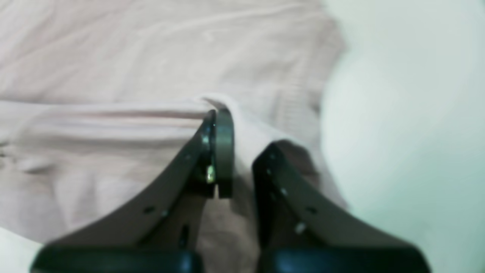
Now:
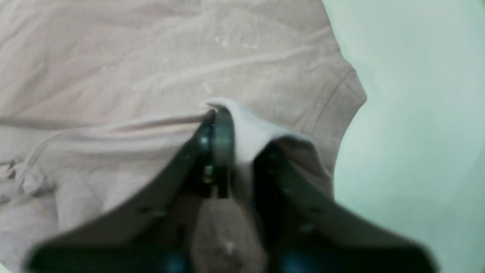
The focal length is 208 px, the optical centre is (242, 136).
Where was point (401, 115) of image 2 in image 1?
[388, 67]
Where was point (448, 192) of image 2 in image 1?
[428, 136]
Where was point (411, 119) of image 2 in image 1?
[397, 70]
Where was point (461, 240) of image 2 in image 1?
[440, 179]
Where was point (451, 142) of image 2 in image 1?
[431, 92]
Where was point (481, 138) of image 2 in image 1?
[456, 89]
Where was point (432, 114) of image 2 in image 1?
[415, 67]
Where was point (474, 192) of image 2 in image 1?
[451, 137]
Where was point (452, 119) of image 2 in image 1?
[432, 72]
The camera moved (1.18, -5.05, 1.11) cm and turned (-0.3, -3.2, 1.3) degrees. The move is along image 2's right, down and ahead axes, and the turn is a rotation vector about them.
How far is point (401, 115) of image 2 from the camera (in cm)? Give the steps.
In image 1: (388, 67)
Lens distortion: small
Without the rotation = (388, 67) rotated by (0.3, 3.2, -1.3) degrees = (405, 59)
Parallax in y = 59 − 115 = -56 px
Pixels from centre = 59 − 136 = -77 px
Depth = (focal length × move down − pixels from centre × move ahead) ÷ parallax = (208 × (-5.05) − (-77) × 1.11) ÷ (-56) = (-1050.4 − (-85.47)) ÷ (-56) = -964.93 ÷ (-56) = 17.2 cm
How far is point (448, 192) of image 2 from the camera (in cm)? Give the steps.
In image 1: (428, 136)
Lens distortion: small
Without the rotation = (428, 136) rotated by (0.3, 3.2, -1.3) degrees = (450, 130)
Parallax in y = 130 − 192 = -62 px
Pixels from centre = 130 − 136 = -6 px
Depth = (focal length × move down − pixels from centre × move ahead) ÷ parallax = (208 × (-5.05) − (-6) × 1.11) ÷ (-62) = (-1050.4 − (-6.66)) ÷ (-62) = -1043.74 ÷ (-62) = 16.8 cm
